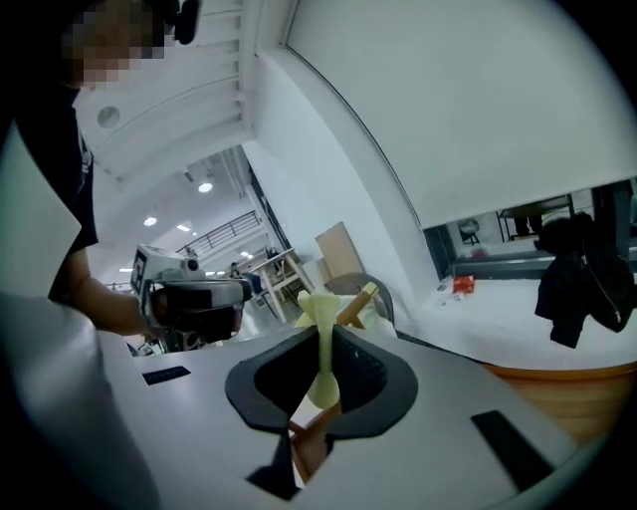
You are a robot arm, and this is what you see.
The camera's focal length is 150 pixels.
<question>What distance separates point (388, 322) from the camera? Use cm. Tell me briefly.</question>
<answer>The distance between the lens and point (388, 322) is 62.5 cm.</answer>
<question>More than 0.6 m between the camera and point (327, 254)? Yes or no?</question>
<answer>Yes</answer>
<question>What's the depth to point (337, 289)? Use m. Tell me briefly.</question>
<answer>The distance between the lens and point (337, 289) is 0.956 m.</answer>
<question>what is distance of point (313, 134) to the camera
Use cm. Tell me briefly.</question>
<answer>From the viewpoint of this photo, point (313, 134) is 72.6 cm away.</answer>
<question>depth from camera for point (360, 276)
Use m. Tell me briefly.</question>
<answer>Seen from the camera, point (360, 276) lies at a depth of 0.900 m.</answer>
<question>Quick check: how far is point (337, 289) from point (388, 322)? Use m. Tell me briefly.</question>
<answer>Straight-line distance, point (337, 289) to point (388, 322): 0.400 m.</answer>
